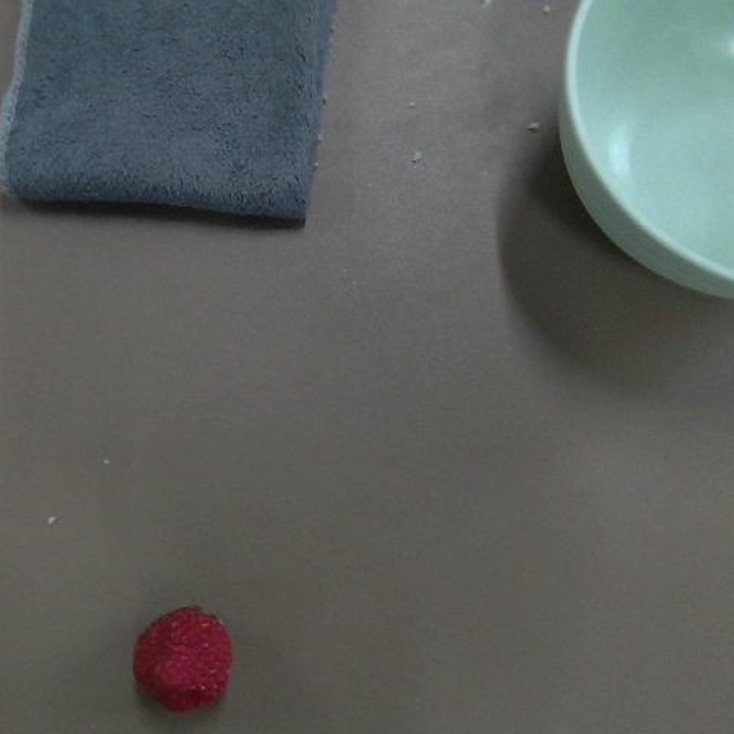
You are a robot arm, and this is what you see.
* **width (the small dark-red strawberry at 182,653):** 3.0 cm
